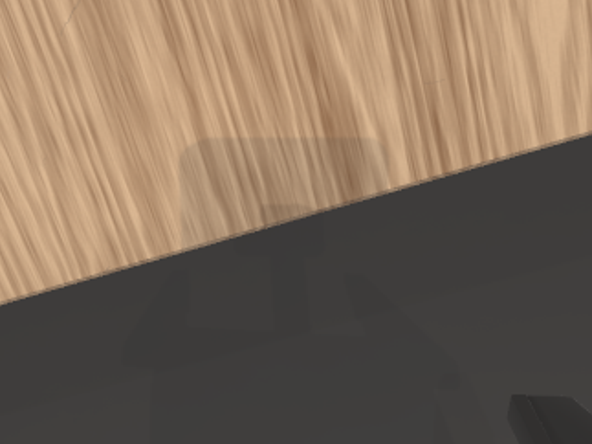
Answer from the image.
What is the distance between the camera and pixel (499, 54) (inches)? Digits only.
8.7
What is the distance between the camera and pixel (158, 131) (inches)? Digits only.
8.6
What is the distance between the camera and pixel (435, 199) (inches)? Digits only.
26.3
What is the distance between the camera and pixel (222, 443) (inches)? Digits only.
19.9
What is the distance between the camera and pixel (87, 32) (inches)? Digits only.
8.1
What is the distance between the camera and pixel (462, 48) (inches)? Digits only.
8.6
